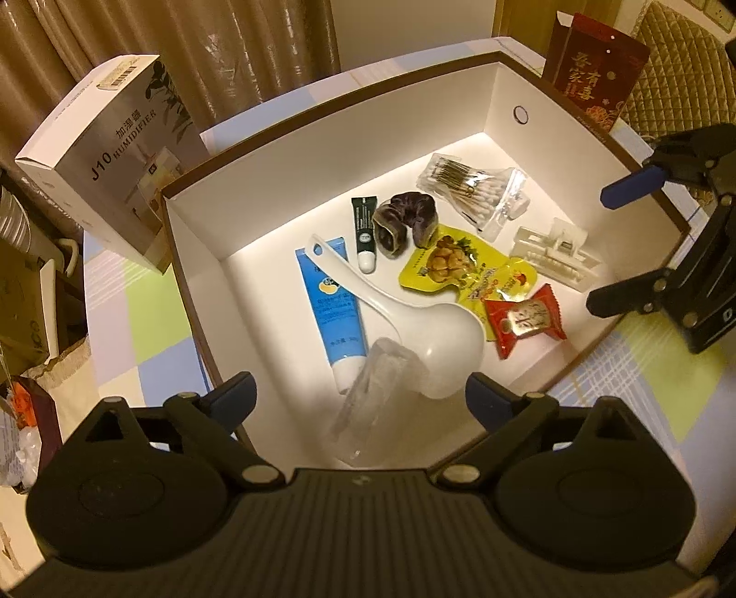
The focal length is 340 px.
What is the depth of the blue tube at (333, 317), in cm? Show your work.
True size ≈ 3.4 cm
Opposite edges: (317, 323), (358, 310)
Apparent size = √((358 − 317)² + (323 − 310)²) = 43 px
Distance = focal length × true size / apparent size = 340 × 3.4 / 43 = 26.9 cm
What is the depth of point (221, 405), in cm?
9.9
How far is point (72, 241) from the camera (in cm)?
104.3
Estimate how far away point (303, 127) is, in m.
0.241
